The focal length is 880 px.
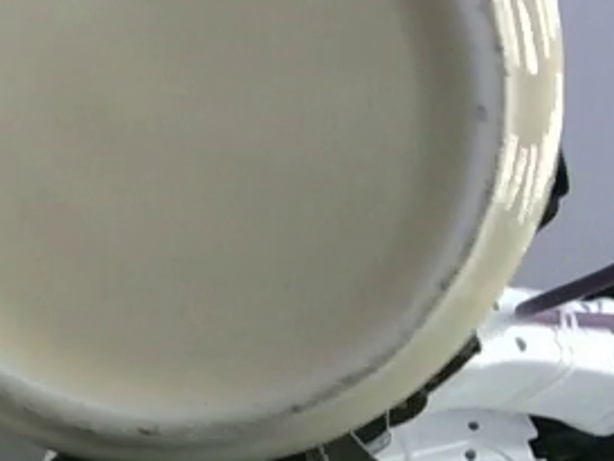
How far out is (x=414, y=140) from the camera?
0.103m

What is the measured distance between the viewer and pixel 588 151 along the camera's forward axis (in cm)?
73.8

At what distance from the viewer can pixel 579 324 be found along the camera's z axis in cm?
46.4

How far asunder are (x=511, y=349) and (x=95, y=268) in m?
0.333

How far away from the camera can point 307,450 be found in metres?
0.109

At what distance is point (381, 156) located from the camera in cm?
10.4

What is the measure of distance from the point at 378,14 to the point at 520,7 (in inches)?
0.59

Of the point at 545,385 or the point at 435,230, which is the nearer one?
the point at 435,230

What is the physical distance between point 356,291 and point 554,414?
40.1 cm

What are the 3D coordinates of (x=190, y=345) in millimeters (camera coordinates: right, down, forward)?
(-14, 14, 104)

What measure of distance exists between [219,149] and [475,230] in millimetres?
31

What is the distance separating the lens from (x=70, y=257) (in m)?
0.103

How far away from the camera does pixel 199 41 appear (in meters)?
0.103

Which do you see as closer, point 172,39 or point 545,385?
point 172,39

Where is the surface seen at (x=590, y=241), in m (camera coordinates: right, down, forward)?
(0.237, 0.011, 0.771)

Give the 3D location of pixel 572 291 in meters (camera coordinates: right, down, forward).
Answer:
(0.130, 0.031, 0.450)

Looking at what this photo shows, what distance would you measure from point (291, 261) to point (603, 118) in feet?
2.191

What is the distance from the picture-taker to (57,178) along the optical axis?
0.103 meters

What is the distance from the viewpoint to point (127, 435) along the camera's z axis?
0.101 m
